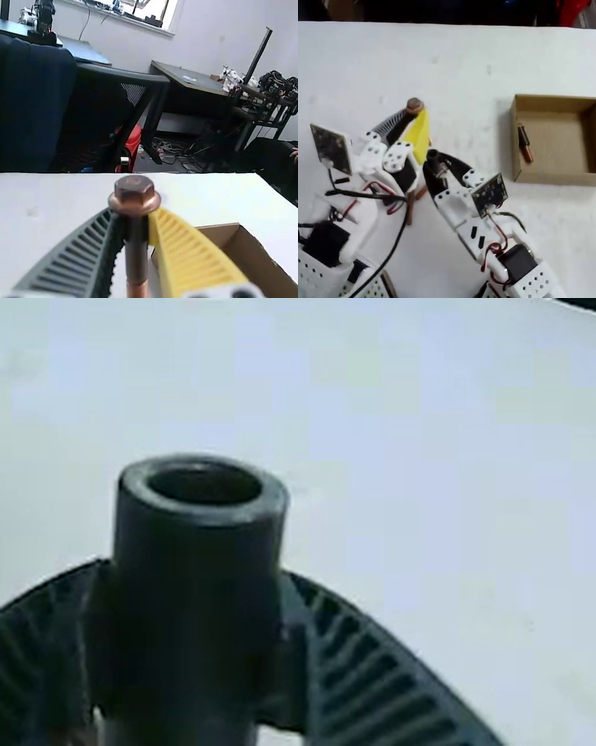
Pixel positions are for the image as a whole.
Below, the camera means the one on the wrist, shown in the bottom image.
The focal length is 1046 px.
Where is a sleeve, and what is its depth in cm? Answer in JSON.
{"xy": [199, 591], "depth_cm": 11.7}
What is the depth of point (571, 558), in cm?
33.1
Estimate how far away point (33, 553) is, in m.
0.332
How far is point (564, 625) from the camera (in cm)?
30.4
